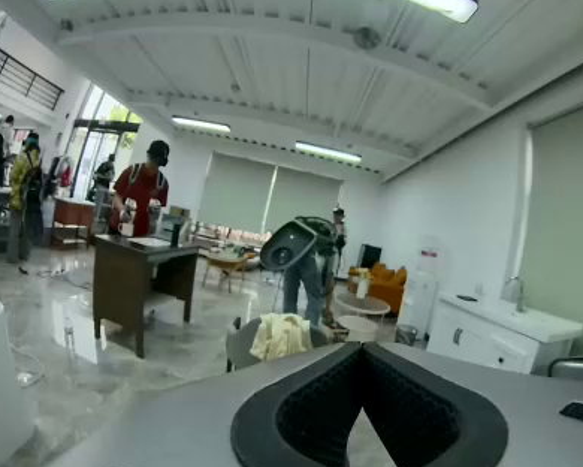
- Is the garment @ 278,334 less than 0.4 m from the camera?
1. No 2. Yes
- 1
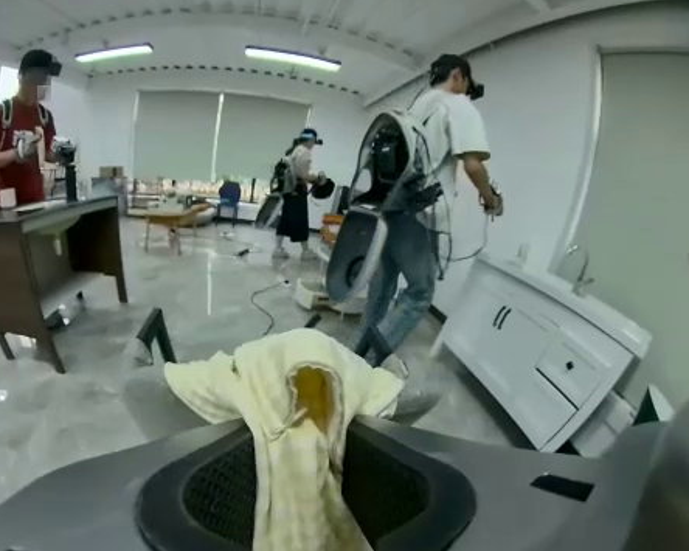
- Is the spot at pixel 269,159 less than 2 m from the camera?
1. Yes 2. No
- 2
